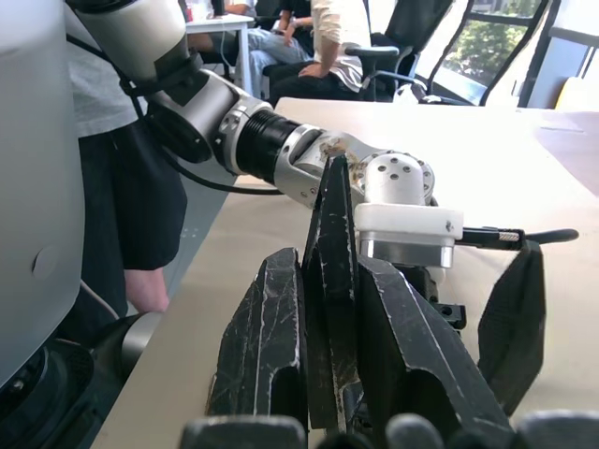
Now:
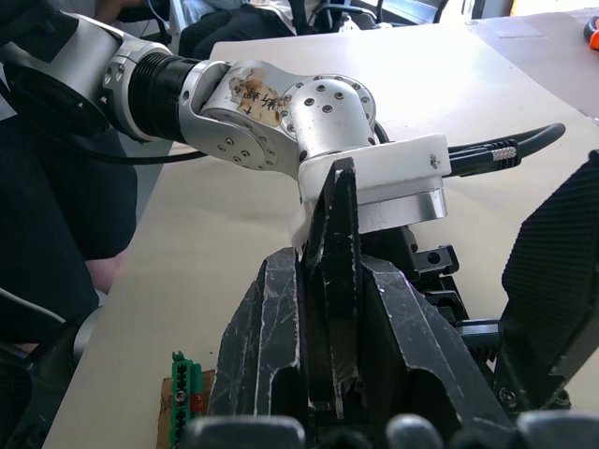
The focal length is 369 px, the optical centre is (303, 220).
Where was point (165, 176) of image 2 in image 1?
[230, 204]
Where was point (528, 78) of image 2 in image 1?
[564, 170]
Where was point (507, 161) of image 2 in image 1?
[513, 243]
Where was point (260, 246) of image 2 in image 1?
hidden
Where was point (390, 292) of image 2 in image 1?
on the gripper
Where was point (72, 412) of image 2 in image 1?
[138, 385]
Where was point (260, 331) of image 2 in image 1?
on the gripper
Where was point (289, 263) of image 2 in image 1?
on the gripper
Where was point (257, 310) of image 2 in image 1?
on the gripper
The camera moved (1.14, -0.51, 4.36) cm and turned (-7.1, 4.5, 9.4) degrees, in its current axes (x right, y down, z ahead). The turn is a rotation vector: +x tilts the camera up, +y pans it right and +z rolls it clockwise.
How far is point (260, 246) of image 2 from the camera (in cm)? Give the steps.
Same point in image 1: hidden, so can't triangulate
Estimated depth ≈ 24.3 cm
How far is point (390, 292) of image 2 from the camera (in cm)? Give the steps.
Same point in image 1: it moves with the camera, so can't triangulate
Estimated depth ≈ 7.0 cm
